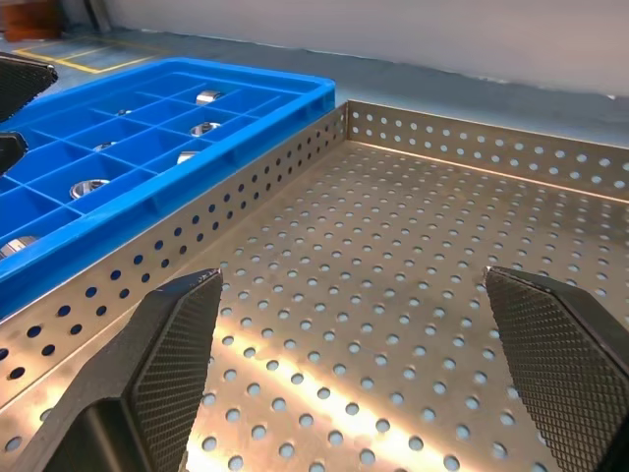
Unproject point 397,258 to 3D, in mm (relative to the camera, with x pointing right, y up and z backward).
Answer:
(65, -16, -284)

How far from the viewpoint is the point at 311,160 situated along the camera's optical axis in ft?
1.304

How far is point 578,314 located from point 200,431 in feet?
0.580

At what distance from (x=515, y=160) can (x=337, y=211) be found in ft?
0.577

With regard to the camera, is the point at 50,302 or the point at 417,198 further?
the point at 417,198

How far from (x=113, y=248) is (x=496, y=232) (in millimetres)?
276

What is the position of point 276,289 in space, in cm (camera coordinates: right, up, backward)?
(-2.2, -3.7, -26.7)

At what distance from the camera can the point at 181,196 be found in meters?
0.279

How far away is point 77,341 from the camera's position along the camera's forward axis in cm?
23.2

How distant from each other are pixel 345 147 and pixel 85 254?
0.938ft

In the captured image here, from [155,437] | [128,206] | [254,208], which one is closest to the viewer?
[155,437]

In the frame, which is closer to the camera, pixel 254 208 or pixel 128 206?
pixel 128 206

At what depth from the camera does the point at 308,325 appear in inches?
9.54

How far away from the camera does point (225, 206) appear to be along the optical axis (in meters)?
0.310

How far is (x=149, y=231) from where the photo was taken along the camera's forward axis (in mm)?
254

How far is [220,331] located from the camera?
23.9cm

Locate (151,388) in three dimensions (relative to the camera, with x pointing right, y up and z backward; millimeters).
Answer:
(-25, -25, -62)

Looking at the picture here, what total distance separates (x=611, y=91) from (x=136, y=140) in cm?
55.9

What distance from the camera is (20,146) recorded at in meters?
0.196

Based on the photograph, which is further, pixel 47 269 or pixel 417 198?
pixel 417 198

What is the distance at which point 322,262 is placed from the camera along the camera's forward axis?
28.5 cm

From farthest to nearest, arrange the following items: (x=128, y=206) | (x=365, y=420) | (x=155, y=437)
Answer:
(x=128, y=206), (x=365, y=420), (x=155, y=437)

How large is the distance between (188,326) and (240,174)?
0.809 ft
